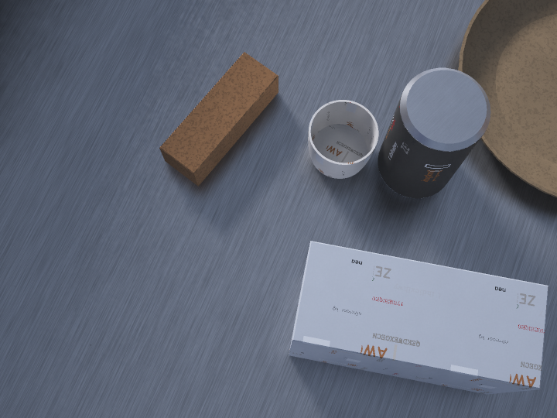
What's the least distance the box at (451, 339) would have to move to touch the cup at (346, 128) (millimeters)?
87

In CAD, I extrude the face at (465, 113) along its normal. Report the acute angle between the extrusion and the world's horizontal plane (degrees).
90

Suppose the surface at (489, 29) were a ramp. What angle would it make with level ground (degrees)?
24

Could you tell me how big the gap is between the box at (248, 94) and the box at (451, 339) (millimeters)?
121

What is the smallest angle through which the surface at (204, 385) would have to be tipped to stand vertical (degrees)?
90

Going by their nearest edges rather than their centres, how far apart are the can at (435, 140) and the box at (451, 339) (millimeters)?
83

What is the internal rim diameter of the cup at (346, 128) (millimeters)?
55

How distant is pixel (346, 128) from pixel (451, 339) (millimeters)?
236

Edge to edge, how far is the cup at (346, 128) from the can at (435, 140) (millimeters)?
6

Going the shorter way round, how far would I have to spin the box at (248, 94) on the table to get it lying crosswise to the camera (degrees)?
52

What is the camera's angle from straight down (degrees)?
17

